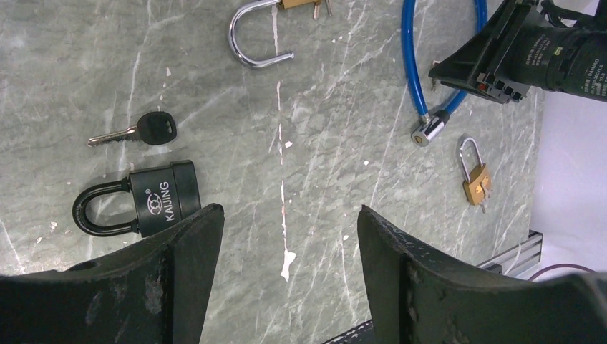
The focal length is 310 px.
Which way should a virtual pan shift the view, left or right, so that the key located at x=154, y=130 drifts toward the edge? right
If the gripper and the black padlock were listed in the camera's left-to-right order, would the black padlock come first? yes
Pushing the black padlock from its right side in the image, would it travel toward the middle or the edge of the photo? the edge
